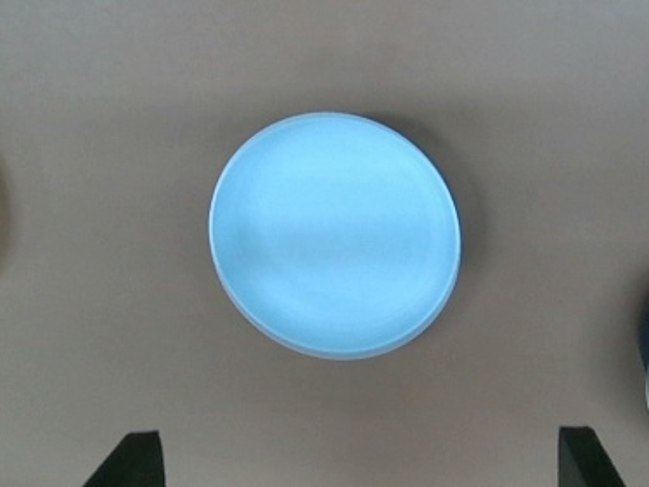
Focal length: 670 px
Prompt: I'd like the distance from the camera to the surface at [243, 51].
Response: 52.9 cm

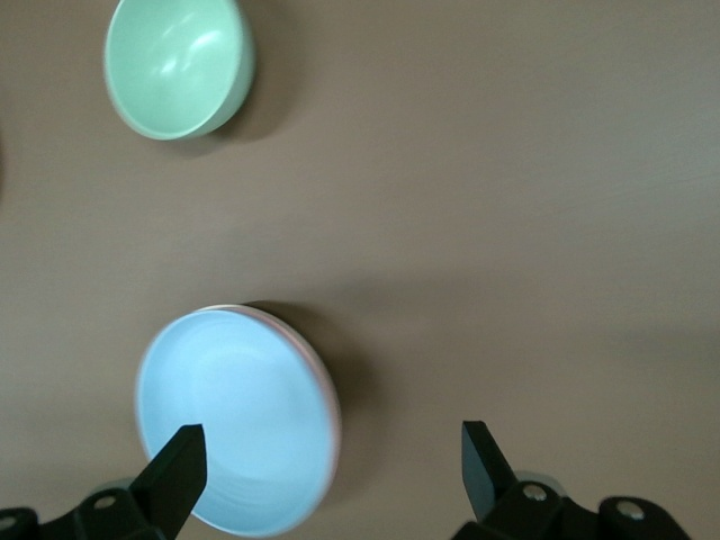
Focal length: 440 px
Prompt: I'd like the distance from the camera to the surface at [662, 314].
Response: 29.4 cm

